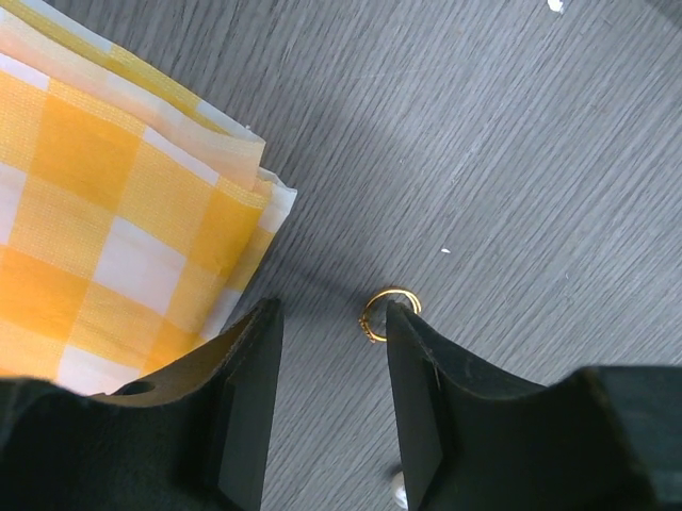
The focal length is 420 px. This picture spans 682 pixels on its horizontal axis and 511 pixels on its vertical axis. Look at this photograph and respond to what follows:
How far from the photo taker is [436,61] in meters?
0.123

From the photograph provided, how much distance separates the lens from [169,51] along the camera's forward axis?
0.116m

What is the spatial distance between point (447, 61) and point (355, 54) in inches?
1.07

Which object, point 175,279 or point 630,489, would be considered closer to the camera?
point 630,489

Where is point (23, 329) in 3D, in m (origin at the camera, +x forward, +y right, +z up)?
(0.140, -0.108, -0.024)

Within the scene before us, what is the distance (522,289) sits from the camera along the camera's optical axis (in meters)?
0.157

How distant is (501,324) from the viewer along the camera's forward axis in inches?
6.43

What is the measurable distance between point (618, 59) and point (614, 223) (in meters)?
0.055

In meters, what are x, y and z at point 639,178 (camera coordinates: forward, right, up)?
(0.143, 0.103, 0.027)

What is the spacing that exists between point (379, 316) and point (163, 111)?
9.9 centimetres

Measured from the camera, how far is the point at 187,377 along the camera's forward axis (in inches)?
3.07

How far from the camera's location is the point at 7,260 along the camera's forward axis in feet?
0.428

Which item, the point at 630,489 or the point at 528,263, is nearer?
the point at 630,489

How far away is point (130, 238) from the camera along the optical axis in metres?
0.129

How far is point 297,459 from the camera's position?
0.184m

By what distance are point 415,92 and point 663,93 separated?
0.265 ft

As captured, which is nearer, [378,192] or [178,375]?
[178,375]
